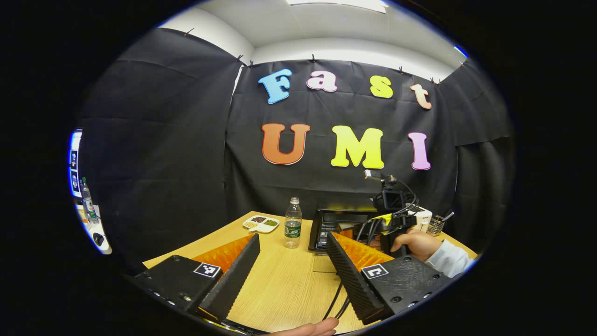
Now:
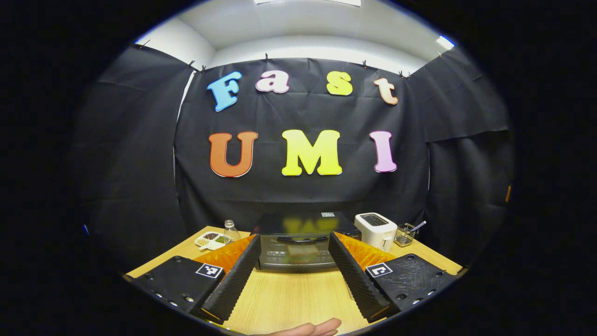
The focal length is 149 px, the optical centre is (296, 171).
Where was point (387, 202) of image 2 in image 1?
[421, 198]
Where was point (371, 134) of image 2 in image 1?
[409, 135]
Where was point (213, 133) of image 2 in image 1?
[267, 123]
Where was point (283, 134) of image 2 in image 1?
[333, 129]
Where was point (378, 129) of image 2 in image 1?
[415, 130]
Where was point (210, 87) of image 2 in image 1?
[261, 80]
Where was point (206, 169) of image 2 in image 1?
[258, 156]
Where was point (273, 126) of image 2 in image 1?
[324, 121]
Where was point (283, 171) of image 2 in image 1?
[332, 162]
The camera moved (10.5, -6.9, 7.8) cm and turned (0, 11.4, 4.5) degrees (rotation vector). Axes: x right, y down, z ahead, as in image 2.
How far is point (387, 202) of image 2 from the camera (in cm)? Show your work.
Same point in image 1: (421, 198)
Lens distortion: too large to triangulate
Depth ~ 76.0 cm
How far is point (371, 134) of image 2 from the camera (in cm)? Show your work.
Same point in image 1: (409, 135)
Lens distortion: too large to triangulate
Depth ~ 77.9 cm
